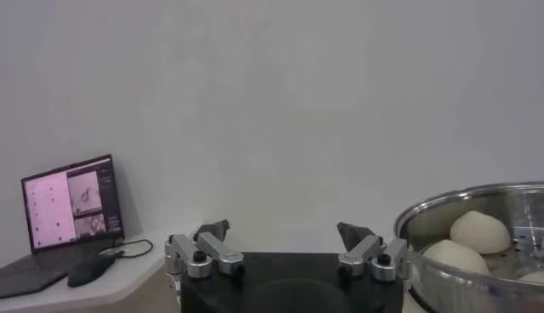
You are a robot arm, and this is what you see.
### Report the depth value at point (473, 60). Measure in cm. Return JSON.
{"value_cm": 62}

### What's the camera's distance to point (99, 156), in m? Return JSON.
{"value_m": 0.89}

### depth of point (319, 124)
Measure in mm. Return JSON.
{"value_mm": 721}

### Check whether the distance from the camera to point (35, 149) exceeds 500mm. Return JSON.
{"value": true}

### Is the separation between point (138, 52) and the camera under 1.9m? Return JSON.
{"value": true}

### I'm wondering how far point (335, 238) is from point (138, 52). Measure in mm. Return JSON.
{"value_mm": 776}

